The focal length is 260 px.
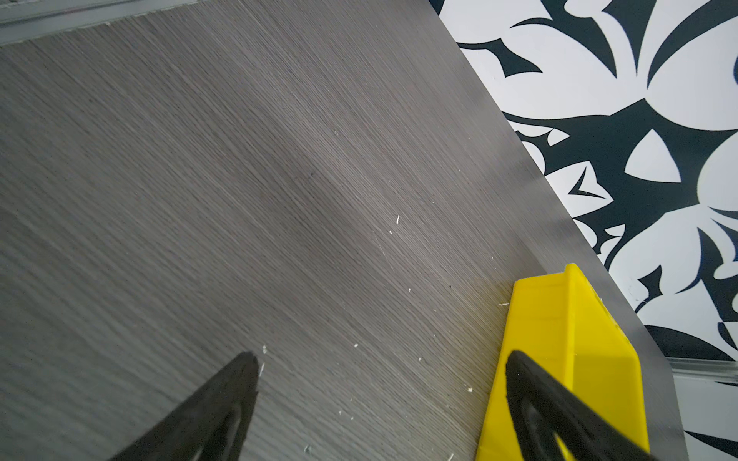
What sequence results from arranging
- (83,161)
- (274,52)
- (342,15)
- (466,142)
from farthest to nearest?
(466,142) → (342,15) → (274,52) → (83,161)

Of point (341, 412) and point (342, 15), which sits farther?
point (342, 15)

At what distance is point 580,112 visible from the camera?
47.5 centimetres

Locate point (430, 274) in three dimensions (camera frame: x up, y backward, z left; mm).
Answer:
(-47, -272, -62)

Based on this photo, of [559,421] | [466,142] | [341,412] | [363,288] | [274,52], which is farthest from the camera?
[466,142]

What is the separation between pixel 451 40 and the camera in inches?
19.02

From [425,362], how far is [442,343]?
0.028 m

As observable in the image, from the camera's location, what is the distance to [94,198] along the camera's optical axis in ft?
0.473

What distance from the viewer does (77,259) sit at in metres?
0.134

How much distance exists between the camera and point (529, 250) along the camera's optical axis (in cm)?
41.4

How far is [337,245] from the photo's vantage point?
0.723 feet

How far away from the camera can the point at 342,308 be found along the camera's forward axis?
0.207 metres

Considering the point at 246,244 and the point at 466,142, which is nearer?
the point at 246,244

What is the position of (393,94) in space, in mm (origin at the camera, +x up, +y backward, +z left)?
(158, -331, -28)

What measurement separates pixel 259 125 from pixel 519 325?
1.098 ft

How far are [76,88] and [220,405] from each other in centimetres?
20.0

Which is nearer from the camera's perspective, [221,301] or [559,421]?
[559,421]

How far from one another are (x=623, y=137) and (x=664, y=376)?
1.915 feet

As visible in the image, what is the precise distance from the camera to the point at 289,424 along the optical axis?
16.4cm

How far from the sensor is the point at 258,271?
18.0 centimetres

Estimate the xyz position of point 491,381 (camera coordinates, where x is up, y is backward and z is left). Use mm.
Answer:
(-156, -278, -129)

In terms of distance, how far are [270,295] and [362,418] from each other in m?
0.110

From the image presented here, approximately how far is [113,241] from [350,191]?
165 mm
